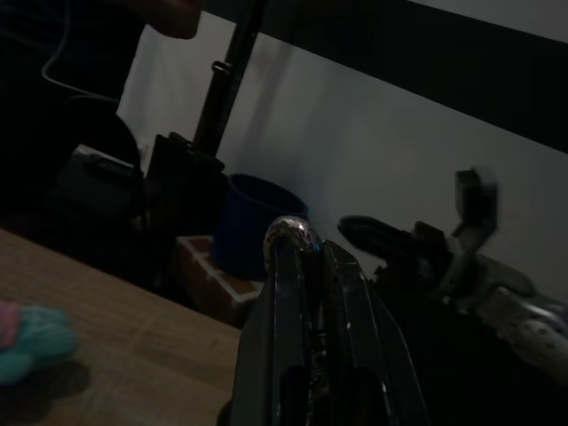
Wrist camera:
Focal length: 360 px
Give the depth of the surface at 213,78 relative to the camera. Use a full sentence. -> The estimated depth of the surface at 213,78 from the camera is 116.1 centimetres.
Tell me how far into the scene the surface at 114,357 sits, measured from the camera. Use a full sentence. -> Looking through the camera, the surface at 114,357 is about 28.8 centimetres away.
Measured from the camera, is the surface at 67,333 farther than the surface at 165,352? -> no
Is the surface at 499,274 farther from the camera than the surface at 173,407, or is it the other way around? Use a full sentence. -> Given the surface at 499,274 and the surface at 173,407, the farther one from the lens is the surface at 499,274.
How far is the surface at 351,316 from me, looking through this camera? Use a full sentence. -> The camera is separated from the surface at 351,316 by 7.2 centimetres.
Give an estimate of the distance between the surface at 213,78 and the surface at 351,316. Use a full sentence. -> Taking depth into account, the surface at 213,78 and the surface at 351,316 are 121.0 centimetres apart.
